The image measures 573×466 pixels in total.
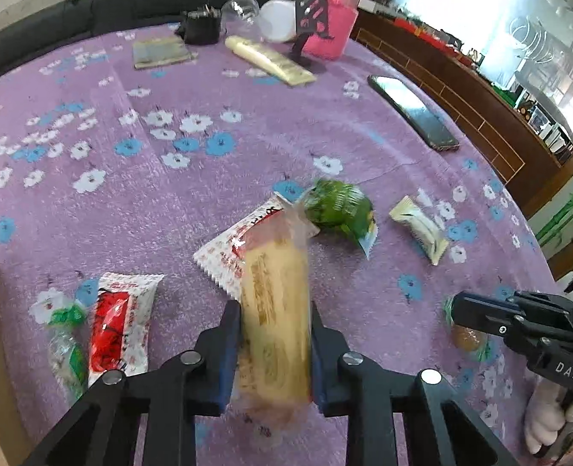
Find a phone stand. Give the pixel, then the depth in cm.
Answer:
(310,30), 29.3 cm

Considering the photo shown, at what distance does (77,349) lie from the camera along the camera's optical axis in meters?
0.088

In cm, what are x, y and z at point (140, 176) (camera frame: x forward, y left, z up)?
(16.2, 10.3, 4.1)

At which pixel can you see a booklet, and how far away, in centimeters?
(163, 54), 27.4 centimeters

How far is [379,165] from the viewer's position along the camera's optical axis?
0.232 meters

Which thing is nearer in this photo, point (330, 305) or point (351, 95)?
point (330, 305)

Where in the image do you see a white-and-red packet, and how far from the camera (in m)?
(227, 250), 0.145 m

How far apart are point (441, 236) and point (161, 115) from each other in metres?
0.265

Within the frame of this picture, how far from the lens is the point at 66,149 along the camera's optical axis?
0.515 ft

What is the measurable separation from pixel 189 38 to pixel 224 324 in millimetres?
425

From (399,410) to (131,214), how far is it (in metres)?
0.172

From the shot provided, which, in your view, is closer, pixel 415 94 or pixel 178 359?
pixel 178 359

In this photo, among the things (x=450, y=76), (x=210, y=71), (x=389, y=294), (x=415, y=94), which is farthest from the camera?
(x=450, y=76)

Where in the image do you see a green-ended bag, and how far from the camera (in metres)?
(67,347), 0.084 metres

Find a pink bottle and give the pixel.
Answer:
(335, 20)

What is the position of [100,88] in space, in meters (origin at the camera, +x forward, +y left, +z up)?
(0.213, 0.212, 0.171)

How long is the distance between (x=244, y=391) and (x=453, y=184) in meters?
0.285

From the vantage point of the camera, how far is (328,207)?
0.516 ft

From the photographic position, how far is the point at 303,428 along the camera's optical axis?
4.18 inches

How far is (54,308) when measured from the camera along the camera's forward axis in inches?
3.96

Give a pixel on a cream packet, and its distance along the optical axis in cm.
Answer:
(421, 229), 17.9 cm

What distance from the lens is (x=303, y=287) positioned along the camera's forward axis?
105 mm

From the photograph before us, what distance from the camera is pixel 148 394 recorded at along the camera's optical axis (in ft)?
0.191
